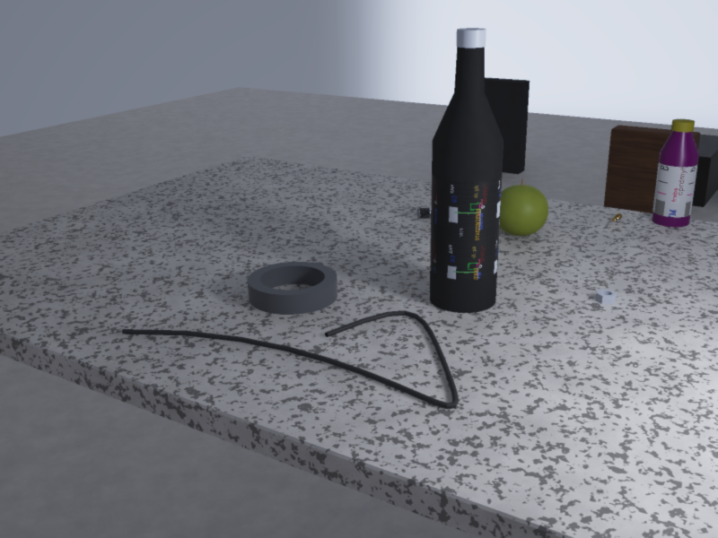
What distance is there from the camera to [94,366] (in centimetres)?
79.2

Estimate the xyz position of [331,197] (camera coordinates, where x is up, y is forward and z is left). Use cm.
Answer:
(11.8, 133.3, 4.5)

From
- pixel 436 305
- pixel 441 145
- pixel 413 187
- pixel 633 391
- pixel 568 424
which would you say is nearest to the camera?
pixel 568 424

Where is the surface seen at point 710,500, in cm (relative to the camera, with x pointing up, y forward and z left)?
(-16.8, 58.2, -25.4)

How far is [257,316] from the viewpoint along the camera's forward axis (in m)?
0.89

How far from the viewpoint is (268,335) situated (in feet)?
2.78

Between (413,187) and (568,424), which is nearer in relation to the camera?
(568,424)

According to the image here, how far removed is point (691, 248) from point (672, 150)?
151 millimetres

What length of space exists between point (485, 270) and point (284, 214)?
455mm

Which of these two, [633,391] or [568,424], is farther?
[633,391]

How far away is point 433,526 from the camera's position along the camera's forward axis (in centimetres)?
159.5

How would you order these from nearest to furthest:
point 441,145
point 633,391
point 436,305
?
point 633,391, point 441,145, point 436,305

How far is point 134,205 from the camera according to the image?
1308 millimetres

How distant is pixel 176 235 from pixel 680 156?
0.72 metres

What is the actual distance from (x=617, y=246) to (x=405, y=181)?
0.45 metres

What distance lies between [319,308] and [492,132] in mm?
271

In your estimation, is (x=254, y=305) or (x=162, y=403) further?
(x=254, y=305)

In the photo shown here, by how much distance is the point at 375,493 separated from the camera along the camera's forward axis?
63.4cm

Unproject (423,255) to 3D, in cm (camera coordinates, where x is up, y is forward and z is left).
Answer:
(1.9, 107.0, -8.5)

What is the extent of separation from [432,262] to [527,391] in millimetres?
220

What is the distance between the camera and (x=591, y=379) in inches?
29.51

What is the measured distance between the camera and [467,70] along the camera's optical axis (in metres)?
0.82

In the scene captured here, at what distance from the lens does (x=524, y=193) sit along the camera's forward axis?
3.613ft
